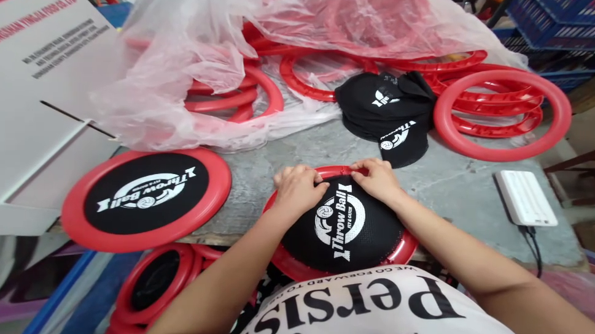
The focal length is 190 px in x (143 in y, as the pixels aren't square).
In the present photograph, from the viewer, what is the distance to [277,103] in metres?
0.543

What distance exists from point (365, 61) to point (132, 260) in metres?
1.252

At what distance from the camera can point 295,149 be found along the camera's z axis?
490 millimetres

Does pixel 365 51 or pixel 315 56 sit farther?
pixel 315 56

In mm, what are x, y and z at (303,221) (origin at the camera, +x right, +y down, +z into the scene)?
(13, 136, 358)

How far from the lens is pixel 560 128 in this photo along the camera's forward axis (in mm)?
327

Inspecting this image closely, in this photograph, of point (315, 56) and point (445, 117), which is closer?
point (445, 117)

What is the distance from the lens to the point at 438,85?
45.9cm

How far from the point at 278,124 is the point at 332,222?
1.074ft

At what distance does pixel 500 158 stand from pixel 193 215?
682mm

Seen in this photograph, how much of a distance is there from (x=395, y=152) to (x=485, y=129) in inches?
10.01

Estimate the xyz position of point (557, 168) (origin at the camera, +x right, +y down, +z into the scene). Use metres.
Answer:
(1.473, 0.003, 0.821)

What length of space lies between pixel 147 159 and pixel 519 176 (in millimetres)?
796

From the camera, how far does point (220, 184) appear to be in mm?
445

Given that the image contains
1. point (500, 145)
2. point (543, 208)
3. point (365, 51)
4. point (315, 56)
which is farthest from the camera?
point (315, 56)

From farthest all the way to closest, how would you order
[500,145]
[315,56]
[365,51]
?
[315,56] → [365,51] → [500,145]

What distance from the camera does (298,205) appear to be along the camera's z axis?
0.313 meters

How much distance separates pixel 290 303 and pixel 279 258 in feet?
0.493

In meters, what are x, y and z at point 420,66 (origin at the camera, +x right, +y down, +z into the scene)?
(0.352, -0.381, 0.512)

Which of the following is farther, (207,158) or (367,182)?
(207,158)

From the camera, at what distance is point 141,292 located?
0.777 m

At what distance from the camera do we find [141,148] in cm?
49.2

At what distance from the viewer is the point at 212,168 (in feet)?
1.506
